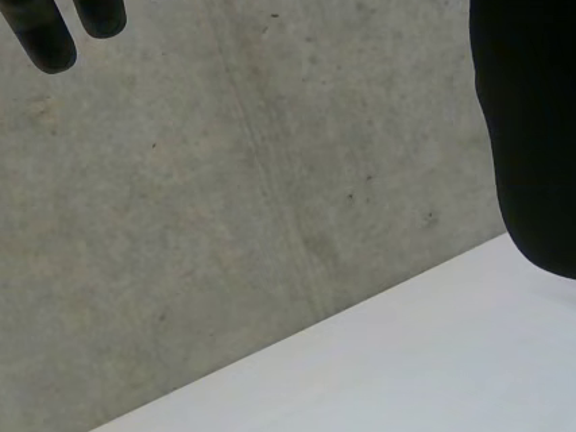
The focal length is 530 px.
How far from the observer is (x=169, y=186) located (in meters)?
0.687

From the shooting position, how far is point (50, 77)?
2.046ft

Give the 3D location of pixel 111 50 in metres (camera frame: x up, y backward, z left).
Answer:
(0.207, -0.642, 0.222)

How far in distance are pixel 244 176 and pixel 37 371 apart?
0.366 metres

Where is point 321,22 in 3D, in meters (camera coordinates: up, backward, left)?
(0.269, -0.724, -0.046)

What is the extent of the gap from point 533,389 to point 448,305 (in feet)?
0.678

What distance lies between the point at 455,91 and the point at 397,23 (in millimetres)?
137

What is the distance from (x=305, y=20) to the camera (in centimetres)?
71.7

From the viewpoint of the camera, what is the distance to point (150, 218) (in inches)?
26.93

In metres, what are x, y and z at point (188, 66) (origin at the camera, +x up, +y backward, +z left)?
(0.194, -0.675, 0.130)

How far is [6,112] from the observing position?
0.613 m

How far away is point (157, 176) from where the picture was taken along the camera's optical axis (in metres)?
0.680

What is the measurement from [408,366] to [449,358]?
0.045m

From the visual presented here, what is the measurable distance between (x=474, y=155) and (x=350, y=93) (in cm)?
22.9

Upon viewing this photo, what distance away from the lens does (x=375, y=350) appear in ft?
2.126

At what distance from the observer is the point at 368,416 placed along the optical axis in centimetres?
53.4

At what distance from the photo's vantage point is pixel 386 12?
753mm

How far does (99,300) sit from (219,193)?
0.208 meters
